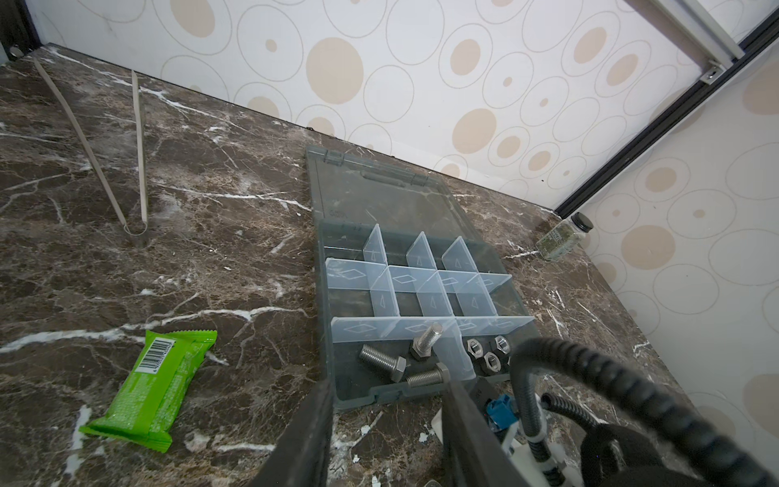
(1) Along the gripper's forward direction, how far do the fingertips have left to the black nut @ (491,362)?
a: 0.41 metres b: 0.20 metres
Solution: b
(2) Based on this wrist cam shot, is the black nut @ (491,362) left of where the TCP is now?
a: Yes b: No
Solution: b
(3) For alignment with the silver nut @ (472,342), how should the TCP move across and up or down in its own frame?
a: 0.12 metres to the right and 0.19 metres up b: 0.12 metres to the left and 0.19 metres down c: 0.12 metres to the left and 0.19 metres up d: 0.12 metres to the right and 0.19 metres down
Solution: d
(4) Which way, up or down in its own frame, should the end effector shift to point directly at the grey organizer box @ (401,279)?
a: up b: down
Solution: b
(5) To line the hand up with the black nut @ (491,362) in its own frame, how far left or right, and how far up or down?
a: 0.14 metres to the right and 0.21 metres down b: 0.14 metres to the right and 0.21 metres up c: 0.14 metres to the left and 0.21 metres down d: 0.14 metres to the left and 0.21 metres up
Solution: a
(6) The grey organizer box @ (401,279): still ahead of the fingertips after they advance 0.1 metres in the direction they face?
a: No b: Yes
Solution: b
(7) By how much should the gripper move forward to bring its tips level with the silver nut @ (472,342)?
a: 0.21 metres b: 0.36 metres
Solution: a
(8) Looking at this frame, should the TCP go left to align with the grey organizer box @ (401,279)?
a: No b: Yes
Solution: a
